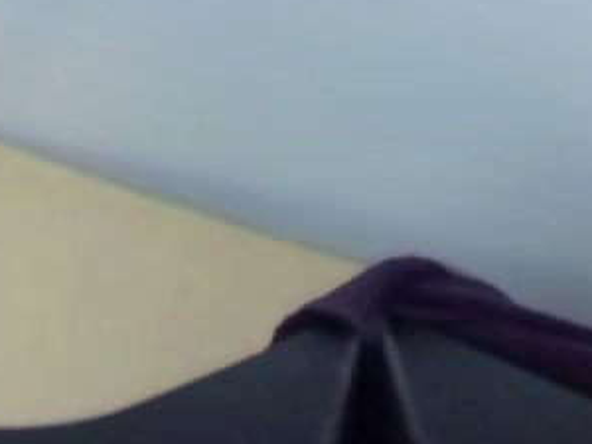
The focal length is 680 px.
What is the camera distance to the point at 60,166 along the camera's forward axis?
19.77 inches

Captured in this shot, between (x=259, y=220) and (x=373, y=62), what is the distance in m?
0.181

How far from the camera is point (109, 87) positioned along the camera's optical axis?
0.450 meters

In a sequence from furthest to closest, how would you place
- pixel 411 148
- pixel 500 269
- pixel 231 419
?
pixel 500 269 → pixel 411 148 → pixel 231 419

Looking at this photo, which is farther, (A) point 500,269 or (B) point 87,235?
(A) point 500,269

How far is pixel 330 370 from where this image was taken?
0.077 metres

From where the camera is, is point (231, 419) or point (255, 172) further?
point (255, 172)

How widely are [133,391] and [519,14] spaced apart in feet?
1.084

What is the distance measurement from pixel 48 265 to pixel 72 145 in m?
0.100

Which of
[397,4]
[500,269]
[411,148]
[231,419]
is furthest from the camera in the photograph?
[500,269]

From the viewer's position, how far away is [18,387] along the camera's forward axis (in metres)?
0.404

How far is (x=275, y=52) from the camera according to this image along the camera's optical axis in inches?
16.04

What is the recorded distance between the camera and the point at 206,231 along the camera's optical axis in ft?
1.661

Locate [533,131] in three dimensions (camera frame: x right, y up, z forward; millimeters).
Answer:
(155, 58, 423)

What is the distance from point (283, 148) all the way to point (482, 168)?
0.139 metres

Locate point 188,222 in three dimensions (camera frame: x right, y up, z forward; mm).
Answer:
(-81, -1, 507)

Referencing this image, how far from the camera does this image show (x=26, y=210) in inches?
18.71

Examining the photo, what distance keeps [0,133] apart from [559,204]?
1.420ft

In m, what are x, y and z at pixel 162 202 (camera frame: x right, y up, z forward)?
(-0.101, 0.014, 0.511)

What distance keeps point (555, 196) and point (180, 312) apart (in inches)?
10.95

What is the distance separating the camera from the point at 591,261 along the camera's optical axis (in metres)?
0.517

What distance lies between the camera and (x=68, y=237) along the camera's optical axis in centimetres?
47.3

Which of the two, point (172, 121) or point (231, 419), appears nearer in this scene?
point (231, 419)
